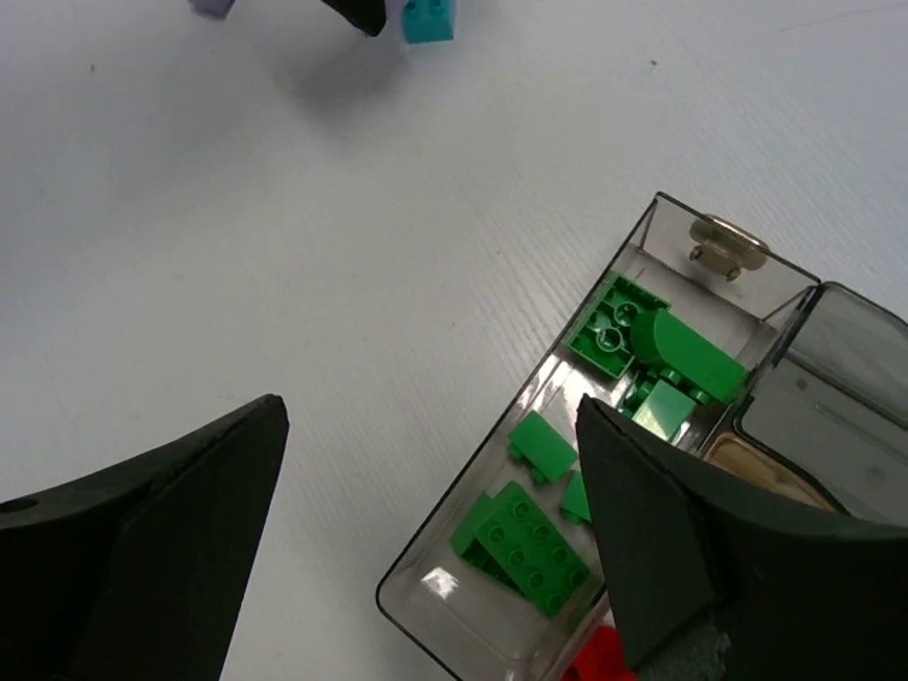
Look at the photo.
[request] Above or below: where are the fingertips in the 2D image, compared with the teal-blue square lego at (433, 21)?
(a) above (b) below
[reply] b
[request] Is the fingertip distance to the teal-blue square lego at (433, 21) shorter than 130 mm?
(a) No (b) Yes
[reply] a
